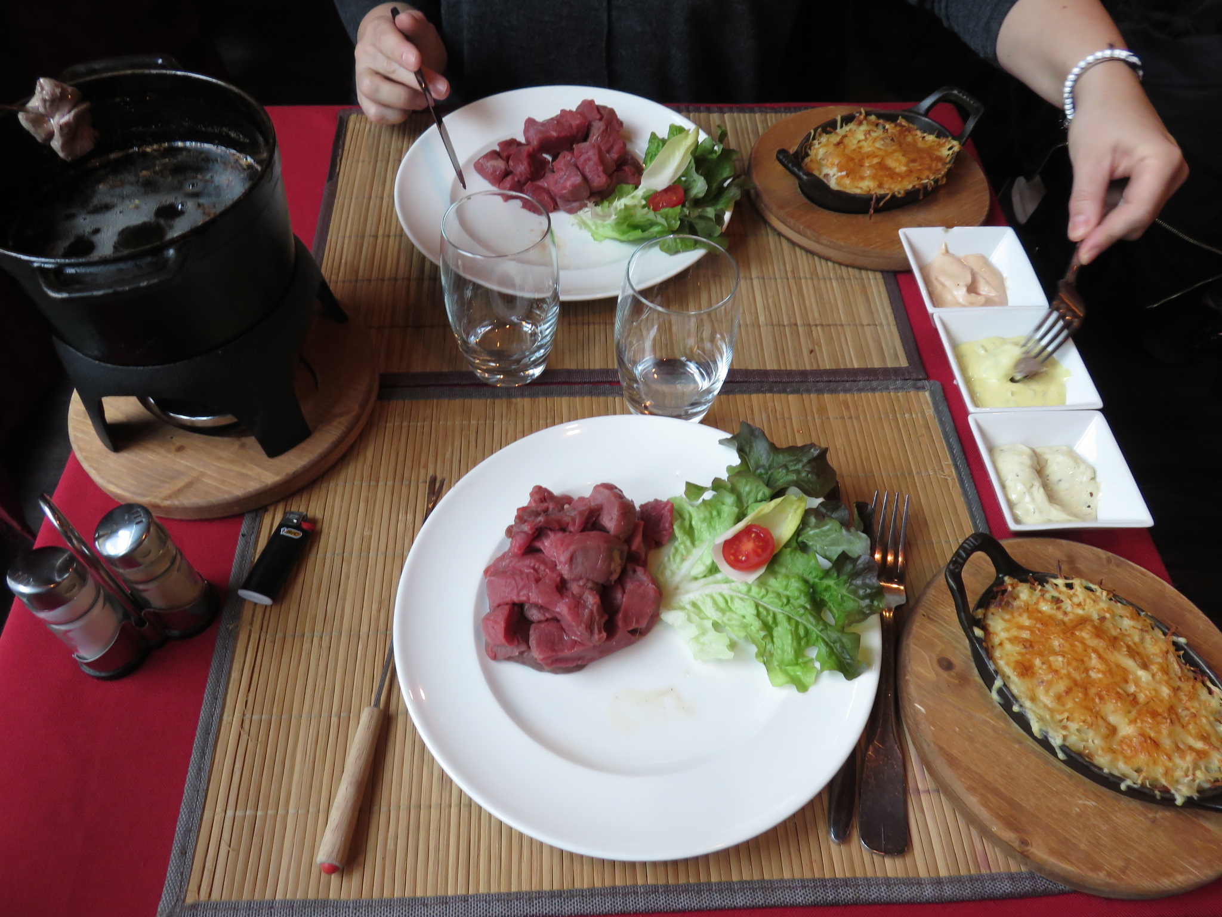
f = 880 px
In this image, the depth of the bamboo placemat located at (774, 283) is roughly 71 cm.
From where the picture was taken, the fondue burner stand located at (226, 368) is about 50 cm away.
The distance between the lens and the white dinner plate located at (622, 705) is 48 cm.
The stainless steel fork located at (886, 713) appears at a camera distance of 49 cm.
